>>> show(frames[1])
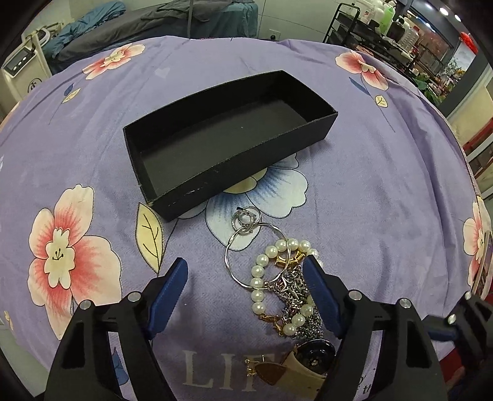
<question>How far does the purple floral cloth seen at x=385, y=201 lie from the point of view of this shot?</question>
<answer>167 millimetres</answer>
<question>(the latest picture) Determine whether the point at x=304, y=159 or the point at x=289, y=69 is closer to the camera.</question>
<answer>the point at x=304, y=159</answer>
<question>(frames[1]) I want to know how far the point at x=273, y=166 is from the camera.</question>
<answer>181 millimetres</answer>
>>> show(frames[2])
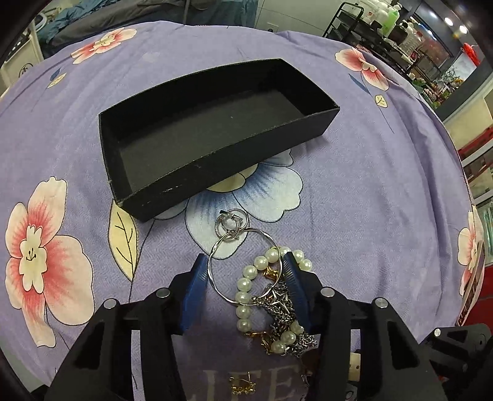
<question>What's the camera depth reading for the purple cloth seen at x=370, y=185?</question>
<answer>165 millimetres</answer>
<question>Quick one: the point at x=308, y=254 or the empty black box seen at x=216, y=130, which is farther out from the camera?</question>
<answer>the empty black box seen at x=216, y=130</answer>
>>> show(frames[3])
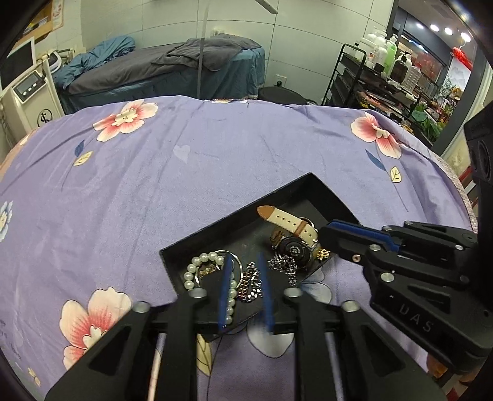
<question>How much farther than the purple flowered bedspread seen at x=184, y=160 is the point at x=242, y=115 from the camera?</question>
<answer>85 millimetres</answer>
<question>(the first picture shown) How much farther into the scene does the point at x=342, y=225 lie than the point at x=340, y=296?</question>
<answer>84 millimetres</answer>
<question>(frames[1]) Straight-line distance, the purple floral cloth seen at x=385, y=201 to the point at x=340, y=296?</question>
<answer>151 millimetres</answer>
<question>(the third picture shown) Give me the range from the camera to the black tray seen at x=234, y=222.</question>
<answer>200 millimetres</answer>
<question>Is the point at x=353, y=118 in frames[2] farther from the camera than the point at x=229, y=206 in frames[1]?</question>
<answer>yes</answer>
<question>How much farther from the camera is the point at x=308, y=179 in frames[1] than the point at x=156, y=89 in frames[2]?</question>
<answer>52 millimetres</answer>
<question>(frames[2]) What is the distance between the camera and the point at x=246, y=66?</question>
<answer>152 millimetres</answer>
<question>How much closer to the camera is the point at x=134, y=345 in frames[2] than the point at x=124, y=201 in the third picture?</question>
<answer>136 millimetres</answer>
